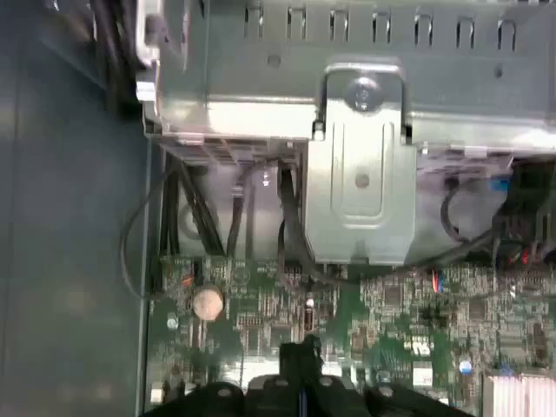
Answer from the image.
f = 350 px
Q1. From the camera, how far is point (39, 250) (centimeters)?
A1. about 11.9 centimetres

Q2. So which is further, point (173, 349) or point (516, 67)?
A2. point (173, 349)

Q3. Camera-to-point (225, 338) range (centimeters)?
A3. about 22.8 centimetres

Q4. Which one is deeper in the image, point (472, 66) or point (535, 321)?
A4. point (535, 321)

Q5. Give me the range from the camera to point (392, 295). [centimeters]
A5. about 23.0 centimetres

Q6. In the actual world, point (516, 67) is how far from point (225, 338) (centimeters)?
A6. about 21.6 centimetres

